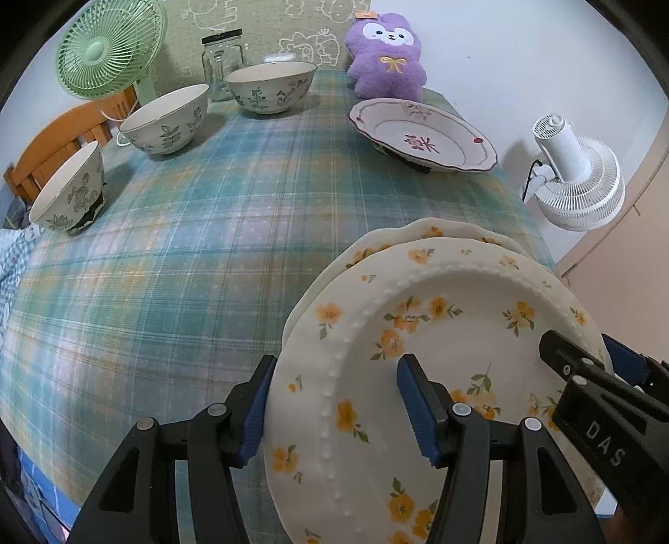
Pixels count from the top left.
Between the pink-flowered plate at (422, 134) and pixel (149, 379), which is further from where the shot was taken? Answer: pink-flowered plate at (422, 134)
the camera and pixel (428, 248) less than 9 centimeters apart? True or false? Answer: False.
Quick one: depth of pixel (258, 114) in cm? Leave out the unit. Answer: 29.2
